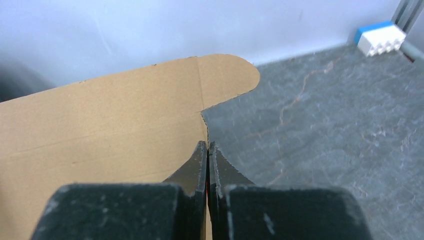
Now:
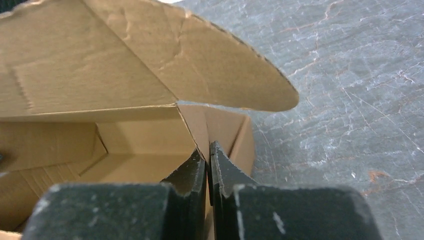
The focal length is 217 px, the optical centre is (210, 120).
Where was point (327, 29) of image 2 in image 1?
[285, 136]
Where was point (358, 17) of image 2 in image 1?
[308, 124]
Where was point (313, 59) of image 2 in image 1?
[280, 170]
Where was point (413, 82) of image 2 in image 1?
[367, 195]
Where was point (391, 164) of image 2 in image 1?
out of view
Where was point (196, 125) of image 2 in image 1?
moved
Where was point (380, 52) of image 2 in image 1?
[334, 162]
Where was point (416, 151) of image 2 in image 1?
out of view
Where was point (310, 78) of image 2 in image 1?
hidden
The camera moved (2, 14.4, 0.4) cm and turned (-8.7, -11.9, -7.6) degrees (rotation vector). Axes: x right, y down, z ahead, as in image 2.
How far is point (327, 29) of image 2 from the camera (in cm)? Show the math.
Match in image 1: (285, 136)
Lens distortion: small
Corrected for the turn = (285, 136) rotated by (8.7, 11.9, 7.6) degrees = (339, 117)
Shift in y = 117 - 29 = 88 px
Pixels from centre = 117 - 120 = -3 px
Depth = (focal length * move down - pixels from centre * move ahead) / shift = (217 * 14.4 - (-3) * 0.4) / 88 = (3124.8 - (-1.2)) / 88 = 3126 / 88 = 35.5 cm
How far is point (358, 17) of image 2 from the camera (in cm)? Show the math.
Match in image 1: (308, 124)
Lens distortion: small
Corrected for the turn = (308, 124) rotated by (8.7, 11.9, 7.6) degrees = (370, 107)
Shift in y = 107 - 17 = 90 px
Pixels from centre = 107 - 120 = -13 px
Depth = (focal length * move down - pixels from centre * move ahead) / shift = (217 * 14.4 - (-13) * 0.4) / 90 = (3124.8 - (-5.2)) / 90 = 3130 / 90 = 34.8 cm
